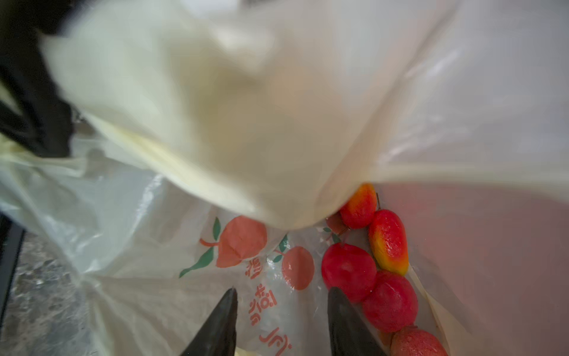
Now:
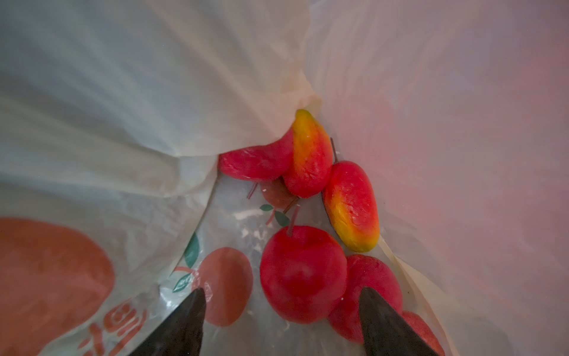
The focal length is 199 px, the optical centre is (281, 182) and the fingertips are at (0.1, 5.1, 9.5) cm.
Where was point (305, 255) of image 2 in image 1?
[350, 259]
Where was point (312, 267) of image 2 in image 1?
[354, 267]
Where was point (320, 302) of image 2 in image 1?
[356, 289]
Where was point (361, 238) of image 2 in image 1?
[393, 265]
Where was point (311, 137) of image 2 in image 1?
[362, 191]
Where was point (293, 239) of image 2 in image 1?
[343, 249]
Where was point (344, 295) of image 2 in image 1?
[372, 289]
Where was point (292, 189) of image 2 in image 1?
[345, 221]
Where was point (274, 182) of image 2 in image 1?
[334, 215]
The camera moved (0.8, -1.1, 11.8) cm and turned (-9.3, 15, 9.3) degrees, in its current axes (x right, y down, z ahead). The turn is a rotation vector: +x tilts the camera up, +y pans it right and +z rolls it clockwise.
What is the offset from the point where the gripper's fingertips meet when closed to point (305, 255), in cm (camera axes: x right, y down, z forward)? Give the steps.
Same point in image 1: (350, 259)
Lens distortion: small, but non-square pixels can throw off triangulation
Depth by eye ≈ 13.3 cm
Right of the camera ≈ 1.5 cm
Down from the camera ≈ 4.6 cm
Offset = (right, down, depth) - fingertips = (1.5, 4.6, 13.3) - (0.1, 5.1, 9.5) = (1.4, -0.5, 3.8) cm
Between the fingers? no
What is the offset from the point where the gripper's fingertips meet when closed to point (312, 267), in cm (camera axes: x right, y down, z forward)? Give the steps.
Same point in image 1: (354, 267)
Lens distortion: small, but non-square pixels can throw off triangulation
Depth by eye ≈ 12.9 cm
Right of the camera ≈ 2.0 cm
Down from the camera ≈ 5.1 cm
Offset = (right, down, depth) - fingertips = (2.0, 5.1, 12.9) - (0.1, 5.1, 9.5) = (1.9, 0.0, 3.4) cm
Between the fingers? no
